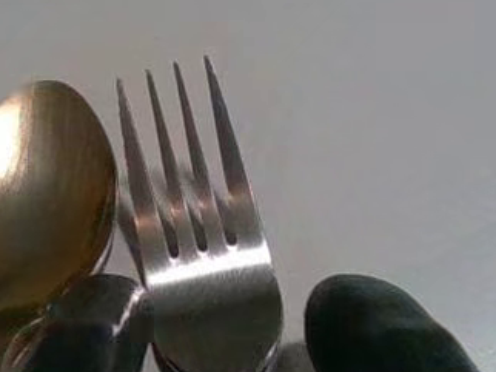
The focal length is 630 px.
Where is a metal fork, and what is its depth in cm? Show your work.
Pixel: (207, 273)
Edges: (158, 353), (280, 330)
Apparent size = √((280 - 158)² + (353 - 330)²) = 124 px
Actual size ≈ 2.2 cm
Distance = focal length × actual size / apparent size = 630 × 2.2 / 124 = 11.2 cm
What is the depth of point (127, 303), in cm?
9.4
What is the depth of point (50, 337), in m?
0.077
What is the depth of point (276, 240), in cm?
12.7
